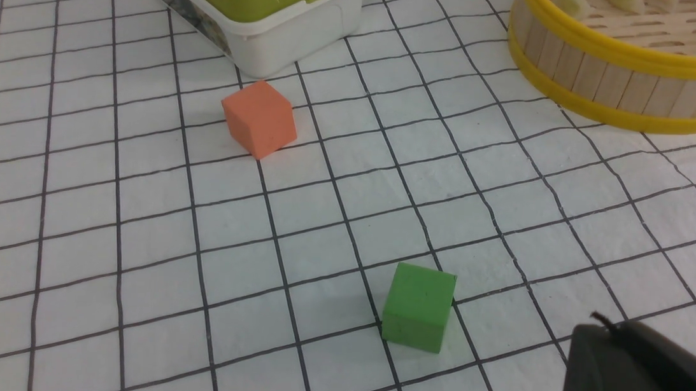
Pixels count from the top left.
Sliding a ruler held flat across the picture from its top edge downward, which of the green cube near (421, 295) or the orange cube near (256, 107) does the ruler reach first?
Answer: the orange cube
If the image is revealed gradually from the bottom up, which of the orange cube near (256, 107) or the green cube near (421, 295) appears last?
Answer: the orange cube
Which side of the orange cube near (256, 107) is the green cube near (421, 295) on, right or left?
Answer: right
